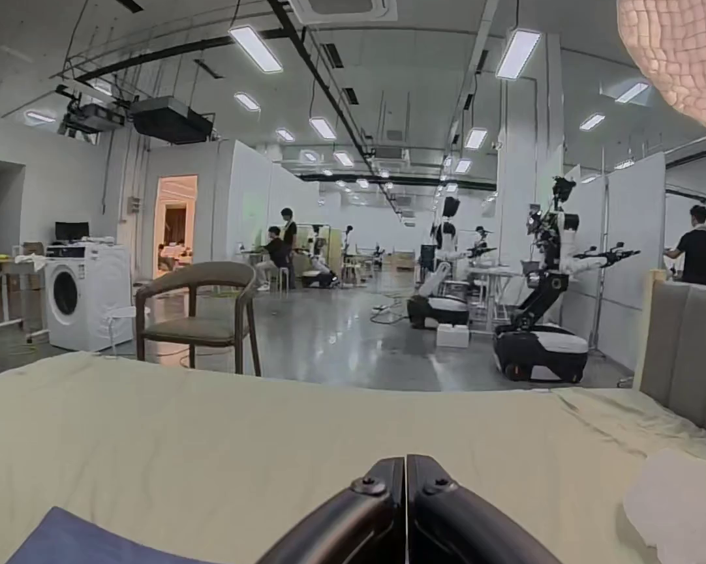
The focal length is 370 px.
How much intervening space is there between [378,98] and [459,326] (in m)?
6.507

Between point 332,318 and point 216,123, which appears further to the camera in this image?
point 216,123

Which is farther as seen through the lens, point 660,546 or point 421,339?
point 421,339

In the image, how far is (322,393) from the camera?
0.963 meters

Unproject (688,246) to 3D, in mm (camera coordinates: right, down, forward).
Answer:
(3373, -417, 2707)

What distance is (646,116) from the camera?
5860 mm

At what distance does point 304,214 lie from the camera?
25.743 ft

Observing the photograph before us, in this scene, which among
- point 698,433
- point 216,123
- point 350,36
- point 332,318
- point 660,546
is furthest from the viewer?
point 216,123

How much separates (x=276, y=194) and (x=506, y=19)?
5635 millimetres

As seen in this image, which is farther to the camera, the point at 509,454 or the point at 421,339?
the point at 421,339

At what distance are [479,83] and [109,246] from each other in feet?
21.534

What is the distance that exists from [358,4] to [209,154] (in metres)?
5.192

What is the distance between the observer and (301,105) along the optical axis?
25.156 feet

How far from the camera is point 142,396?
0.834m

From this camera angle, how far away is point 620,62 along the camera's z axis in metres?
4.919

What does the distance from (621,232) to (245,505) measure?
130.52 inches

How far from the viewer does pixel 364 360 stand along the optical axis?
295.6 centimetres

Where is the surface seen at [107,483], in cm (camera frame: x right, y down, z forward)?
(-41.8, 31.6, 47.2)

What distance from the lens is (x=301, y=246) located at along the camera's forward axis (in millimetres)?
7422

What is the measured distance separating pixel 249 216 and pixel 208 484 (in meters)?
7.547

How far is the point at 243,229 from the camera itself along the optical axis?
7.487 meters

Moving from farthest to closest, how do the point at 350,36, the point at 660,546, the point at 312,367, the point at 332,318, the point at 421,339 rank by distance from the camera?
the point at 350,36 > the point at 332,318 > the point at 421,339 > the point at 312,367 > the point at 660,546

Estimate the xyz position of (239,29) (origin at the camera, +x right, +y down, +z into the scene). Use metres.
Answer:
(-1.441, -2.943, 3.629)
